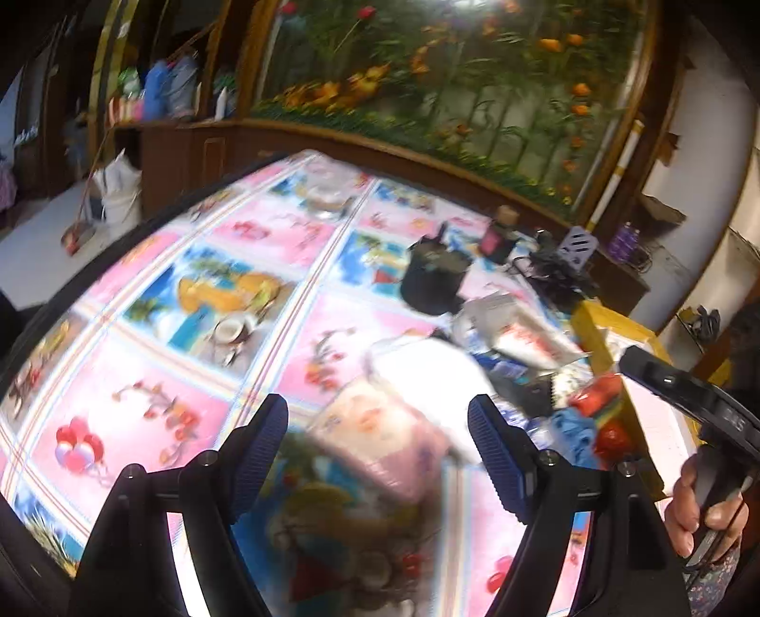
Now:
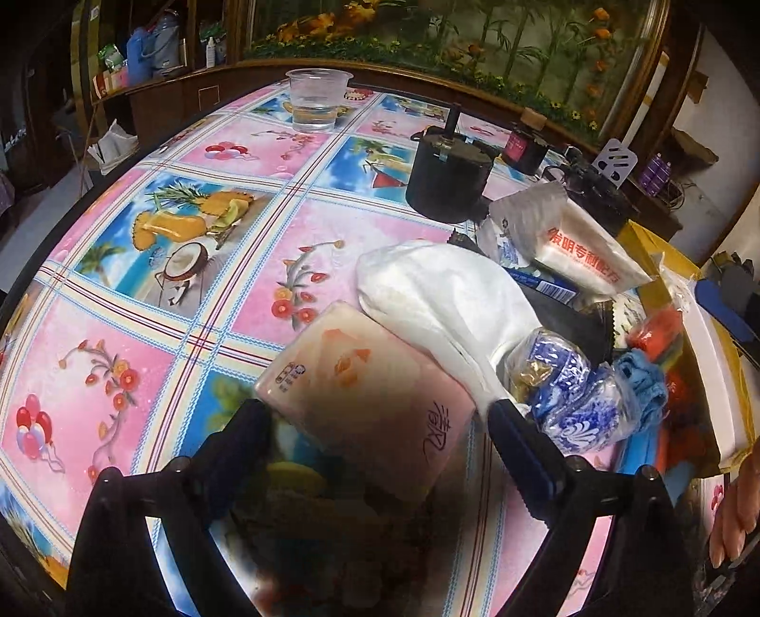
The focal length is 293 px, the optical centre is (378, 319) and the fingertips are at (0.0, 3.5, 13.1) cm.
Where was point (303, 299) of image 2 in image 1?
[328, 372]
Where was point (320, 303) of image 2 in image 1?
[341, 376]
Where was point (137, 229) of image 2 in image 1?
[181, 293]
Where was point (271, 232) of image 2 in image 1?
[299, 316]
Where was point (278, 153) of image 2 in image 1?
[296, 240]
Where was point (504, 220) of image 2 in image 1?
[473, 317]
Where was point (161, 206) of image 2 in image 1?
[201, 275]
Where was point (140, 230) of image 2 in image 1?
[185, 295]
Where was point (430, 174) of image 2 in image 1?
[419, 281]
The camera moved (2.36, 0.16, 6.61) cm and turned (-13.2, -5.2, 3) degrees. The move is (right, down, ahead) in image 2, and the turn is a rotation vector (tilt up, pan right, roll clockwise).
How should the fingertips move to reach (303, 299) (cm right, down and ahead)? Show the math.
Same point in image 1: (328, 372)
Lens distortion: small
With the camera's turn undone = (328, 372) rotated by (13.2, 5.2, -3) degrees = (357, 305)
Disparity in x = 357 − 303 = 54 px
Pixels from centre = 357 − 378 = -21 px
Depth = (focal length × move right − pixels from centre × move ahead) / disparity = (293 × 2.36 − (-21) × 6.61) / 54 = (691.48 − (-138.81)) / 54 = 830.29 / 54 = 15.4 cm
Right of the camera ≈ -4.1 cm
Down from the camera ≈ -1.1 cm
From the fingertips = (right, down, depth) − fingertips = (-4.1, -1.1, 15.4) − (0.0, 3.5, 13.1) = (-4.1, -4.6, 2.3) cm
Between the fingers? no
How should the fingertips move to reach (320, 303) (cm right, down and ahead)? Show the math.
Same point in image 1: (341, 376)
Lens distortion: small
With the camera's turn undone = (341, 376) rotated by (13.2, 5.2, -3) degrees = (370, 309)
Disparity in x = 370 − 320 = 50 px
Pixels from centre = 370 − 378 = -8 px
Depth = (focal length × move right − pixels from centre × move ahead) / disparity = (293 × 2.36 − (-8) × 6.61) / 50 = (691.48 − (-52.88)) / 50 = 744.36 / 50 = 14.9 cm
Right of the camera = (x − centre x) × depth / focal length = (320 − 378) × 14.9 / 293 = -2.9 cm
Down from the camera = (y − centre y) × depth / focal length = (303 − 319) × 14.9 / 293 = -0.8 cm
From the fingertips = (right, down, depth) − fingertips = (-2.9, -0.8, 14.9) − (0.0, 3.5, 13.1) = (-2.9, -4.3, 1.8) cm
Between the fingers? no
